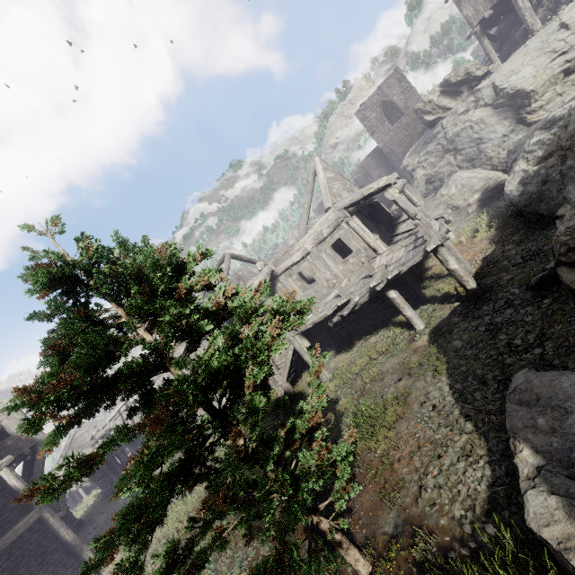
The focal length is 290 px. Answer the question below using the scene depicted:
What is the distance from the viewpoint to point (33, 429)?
11.8 ft

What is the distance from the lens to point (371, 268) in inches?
427

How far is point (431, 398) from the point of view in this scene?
24.7ft

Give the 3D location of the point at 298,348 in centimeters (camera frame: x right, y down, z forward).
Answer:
(51, 278, 1318)

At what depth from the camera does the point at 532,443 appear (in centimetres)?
427

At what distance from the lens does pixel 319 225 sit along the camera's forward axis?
43.9 feet

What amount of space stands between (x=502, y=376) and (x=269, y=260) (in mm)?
39276

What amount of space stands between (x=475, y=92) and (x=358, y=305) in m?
15.6

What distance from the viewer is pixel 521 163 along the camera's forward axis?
1115 cm

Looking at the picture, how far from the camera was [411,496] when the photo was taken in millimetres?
5777

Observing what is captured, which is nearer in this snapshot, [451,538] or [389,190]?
[451,538]

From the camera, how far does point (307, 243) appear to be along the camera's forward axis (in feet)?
45.6

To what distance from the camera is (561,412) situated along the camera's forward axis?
14.2 feet

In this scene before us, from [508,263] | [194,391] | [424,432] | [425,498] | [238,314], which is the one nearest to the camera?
[194,391]

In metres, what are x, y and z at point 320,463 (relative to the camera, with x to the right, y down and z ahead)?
(0.50, 2.69, 4.40)

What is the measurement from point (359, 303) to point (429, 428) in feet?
17.1

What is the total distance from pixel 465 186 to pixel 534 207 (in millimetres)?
7379

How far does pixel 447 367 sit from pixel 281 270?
9028mm

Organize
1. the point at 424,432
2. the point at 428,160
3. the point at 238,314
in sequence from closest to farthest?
the point at 238,314
the point at 424,432
the point at 428,160

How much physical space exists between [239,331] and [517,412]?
4.86 m

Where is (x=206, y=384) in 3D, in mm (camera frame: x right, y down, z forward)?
(-1162, 1380, 4109)

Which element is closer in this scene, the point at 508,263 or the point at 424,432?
the point at 424,432

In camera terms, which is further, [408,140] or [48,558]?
[408,140]
